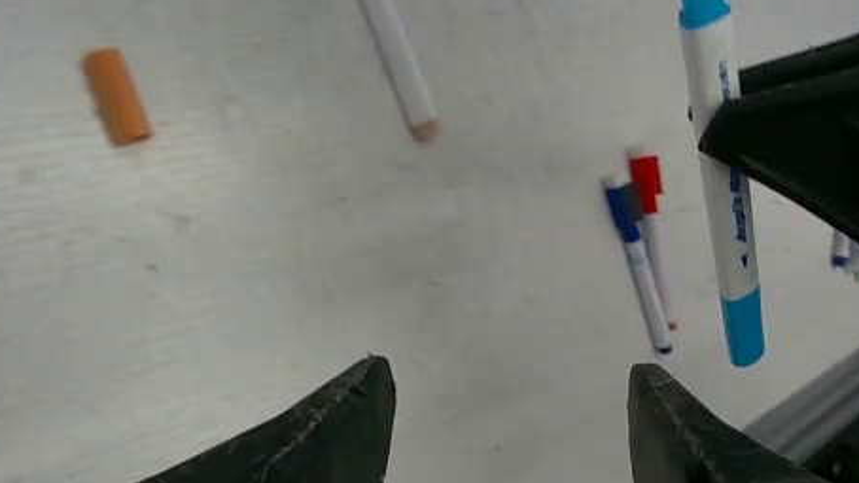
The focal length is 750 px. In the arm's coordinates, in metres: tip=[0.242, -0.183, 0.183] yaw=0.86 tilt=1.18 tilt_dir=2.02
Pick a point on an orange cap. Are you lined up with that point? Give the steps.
Orange cap: at (116, 95)
Spot straight below the gripper: (201, 380)
Offset right in the picture ~ -0.038 m
Offset up in the picture ~ 0.095 m
Picture right, in the arm's axes = (cos(yaw), sin(yaw)) = (cos(0.86), sin(0.86)) = (0.652, 0.758)
Picture up, in the arm's axes = (-sin(yaw), cos(yaw)) = (-0.758, 0.652)
Move = offset right * picture right + offset up * picture up = -0.038 * (0.652, 0.758) + 0.095 * (-0.758, 0.652) = (-0.097, 0.033) m
Goal = tip + move = (0.242, -0.183) + (-0.097, 0.033) = (0.145, -0.150) m
Length of the move = sqrt((-0.097)**2 + 0.033**2) = 0.102 m
Lined up (within 0.02 m)? 0.102 >= 0.02, so no
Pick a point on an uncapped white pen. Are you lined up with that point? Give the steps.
Uncapped white pen: at (383, 14)
Spot straight below the gripper: (201, 380)
Offset right in the picture ~ 0.062 m
Offset up in the picture ~ 0.161 m
Picture right, in the arm's axes = (cos(yaw), sin(yaw)) = (cos(0.86), sin(0.86)) = (0.652, 0.758)
Picture up, in the arm's axes = (-sin(yaw), cos(yaw)) = (-0.758, 0.652)
Move = offset right * picture right + offset up * picture up = 0.062 * (0.652, 0.758) + 0.161 * (-0.758, 0.652) = (-0.082, 0.152) m
Goal = tip + move = (0.242, -0.183) + (-0.082, 0.152) = (0.160, -0.031) m
Length of the move = sqrt((-0.082)**2 + 0.152**2) = 0.173 m
Lined up (within 0.02 m)? 0.173 >= 0.02, so no
